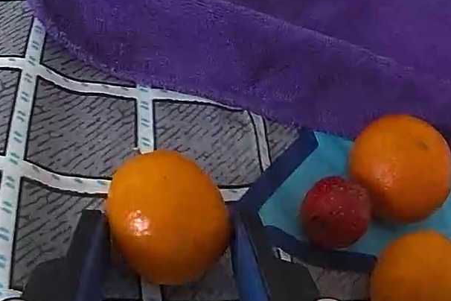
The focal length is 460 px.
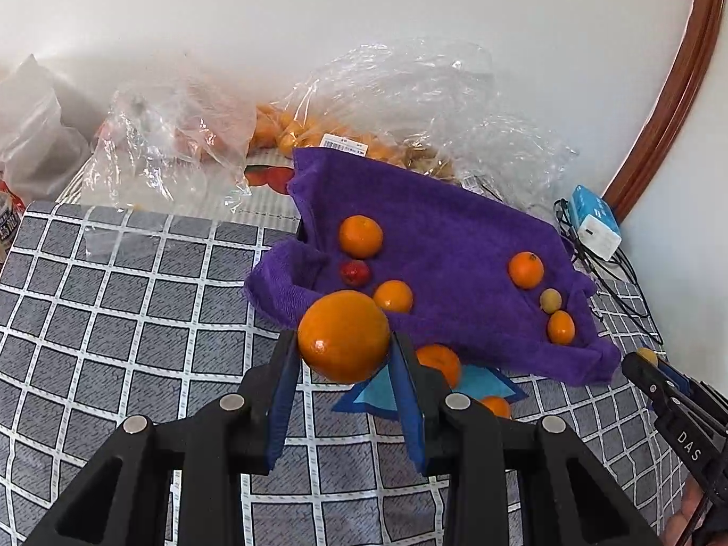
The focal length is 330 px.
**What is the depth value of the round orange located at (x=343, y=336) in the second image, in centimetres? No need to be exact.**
11cm

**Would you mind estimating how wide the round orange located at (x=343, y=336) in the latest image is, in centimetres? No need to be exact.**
3cm

